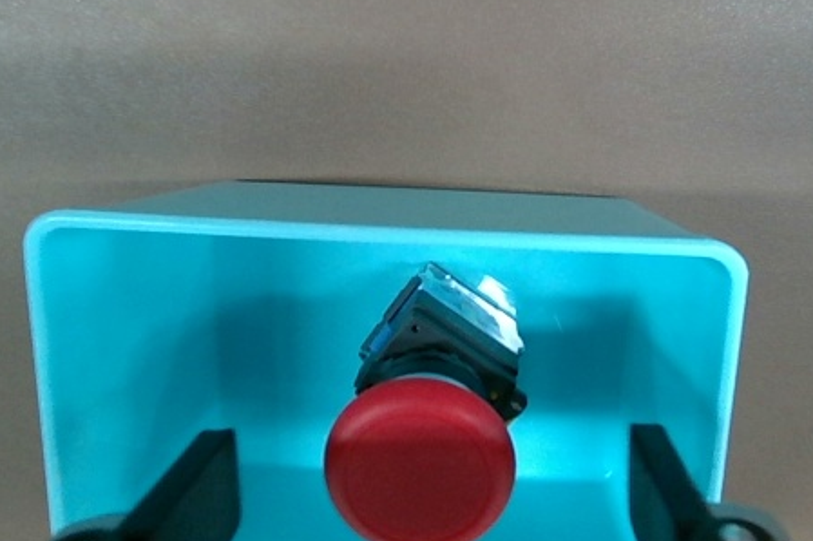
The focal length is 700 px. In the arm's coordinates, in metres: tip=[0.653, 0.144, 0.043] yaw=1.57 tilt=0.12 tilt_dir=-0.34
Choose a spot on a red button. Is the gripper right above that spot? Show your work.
Red button: pixel (420, 453)
Where the gripper would land: (436, 446)
Offset right in the image ≈ 0.001 m
Offset up in the image ≈ 0.016 m
Image right, in the arm's axes = (cos(yaw), sin(yaw)) = (cos(1.57), sin(1.57)) = (0.001, 1.000)
Image up, in the arm's axes = (-sin(yaw), cos(yaw)) = (-1.000, 0.001)
Move = offset right × image right + offset up × image up = 0.001 × (0.001, 1.000) + 0.016 × (-1.000, 0.001) = (-0.016, 0.001) m
New position = tip + move = (0.653, 0.144) + (-0.016, 0.001) = (0.637, 0.145) m
Distance to move = √((-0.016)² + 0.001²) = 0.016 m
Lined up (within 0.02 m)? 0.016 < 0.02, so yes
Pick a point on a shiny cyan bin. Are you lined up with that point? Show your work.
Shiny cyan bin: pixel (218, 304)
Where the gripper would land: (436, 446)
Offset right in the image ≈ -0.070 m
Offset up in the image ≈ 0.017 m
Image right, in the arm's axes = (cos(yaw), sin(yaw)) = (cos(1.57), sin(1.57)) = (0.001, 1.000)
Image up, in the arm's axes = (-sin(yaw), cos(yaw)) = (-1.000, 0.001)
Move = offset right × image right + offset up × image up = -0.070 × (0.001, 1.000) + 0.017 × (-1.000, 0.001) = (-0.017, -0.070) m
New position = tip + move = (0.653, 0.144) + (-0.017, -0.070) = (0.636, 0.074) m
Distance to move = √((-0.017)² + (-0.070)²) = 0.072 m
Lined up (within 0.02 m)? 0.072 ≥ 0.02, so no
